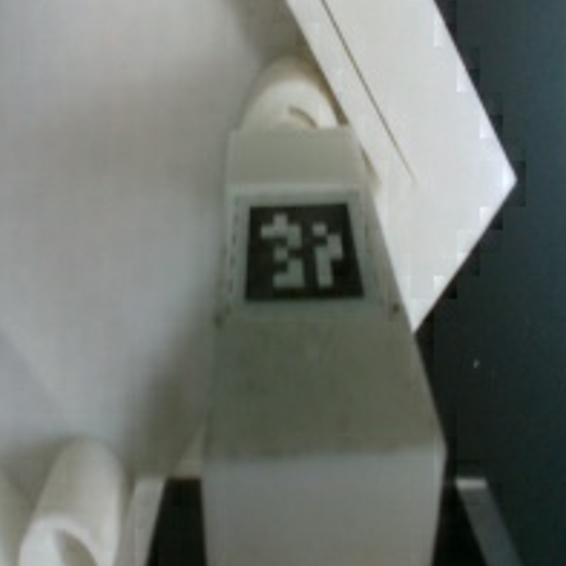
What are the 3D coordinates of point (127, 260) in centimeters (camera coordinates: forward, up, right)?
(16.3, 0.5, -5.6)

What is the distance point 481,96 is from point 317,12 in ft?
0.219

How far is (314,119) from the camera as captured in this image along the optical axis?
0.414 feet

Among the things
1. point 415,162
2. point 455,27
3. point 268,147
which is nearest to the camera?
point 268,147

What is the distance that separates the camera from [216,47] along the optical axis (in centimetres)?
14.7

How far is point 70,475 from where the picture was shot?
169 mm

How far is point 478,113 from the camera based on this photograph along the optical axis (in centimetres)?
12.6

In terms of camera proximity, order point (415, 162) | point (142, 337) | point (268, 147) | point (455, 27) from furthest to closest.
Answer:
point (142, 337) > point (455, 27) > point (415, 162) > point (268, 147)

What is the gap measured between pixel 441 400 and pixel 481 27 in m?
0.079

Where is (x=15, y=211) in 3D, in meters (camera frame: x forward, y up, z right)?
(0.160, 0.014, -0.094)

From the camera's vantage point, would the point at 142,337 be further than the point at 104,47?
Yes

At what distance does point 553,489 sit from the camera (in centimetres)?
18.8

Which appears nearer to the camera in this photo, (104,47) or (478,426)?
(104,47)

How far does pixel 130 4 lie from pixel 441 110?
97 millimetres

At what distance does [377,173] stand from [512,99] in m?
0.059

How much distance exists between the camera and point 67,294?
16.6 centimetres

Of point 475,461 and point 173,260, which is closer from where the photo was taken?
point 173,260

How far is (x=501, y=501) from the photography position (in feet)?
0.622

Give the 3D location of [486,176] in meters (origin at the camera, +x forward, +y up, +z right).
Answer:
(0.129, 0.017, 0.058)

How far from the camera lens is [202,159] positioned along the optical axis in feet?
0.509

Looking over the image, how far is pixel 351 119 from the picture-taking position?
4.95 inches

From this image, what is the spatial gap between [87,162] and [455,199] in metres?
0.120
